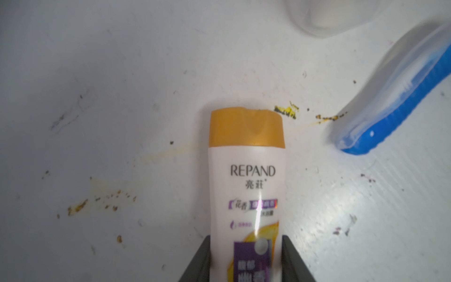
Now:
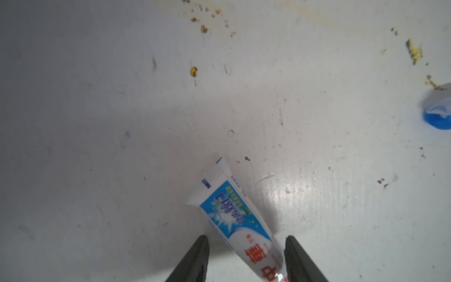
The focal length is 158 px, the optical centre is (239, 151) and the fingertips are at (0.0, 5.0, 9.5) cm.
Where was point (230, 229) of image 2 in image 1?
out of view
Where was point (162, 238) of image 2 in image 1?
out of view
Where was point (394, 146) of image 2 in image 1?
[328, 192]
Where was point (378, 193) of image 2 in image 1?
[342, 244]
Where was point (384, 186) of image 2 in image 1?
[345, 234]
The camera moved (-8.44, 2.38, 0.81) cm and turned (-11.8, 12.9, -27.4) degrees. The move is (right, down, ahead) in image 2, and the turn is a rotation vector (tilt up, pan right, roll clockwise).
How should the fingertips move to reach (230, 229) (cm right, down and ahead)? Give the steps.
In image 1: out of view, so can't triangulate
Depth by eye ≈ 8.7 cm
Right of the camera ≈ -0.5 cm
Down from the camera ≈ 4.1 cm
Offset = (right, down, depth) − fingertips = (-0.5, 4.1, 8.7) − (0.0, 5.0, 9.5) = (-0.5, -0.9, -0.8) cm
Between the fingers? maybe
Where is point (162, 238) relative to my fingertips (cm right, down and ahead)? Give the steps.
In image 1: out of view, so can't triangulate
Depth by eye ≈ 9.3 cm
Right of the camera ≈ -4.5 cm
Down from the camera ≈ 4.8 cm
Offset = (right, down, depth) − fingertips = (-4.5, 4.8, 9.3) − (0.0, 5.0, 9.5) = (-4.5, -0.2, -0.2) cm
Between the fingers? maybe
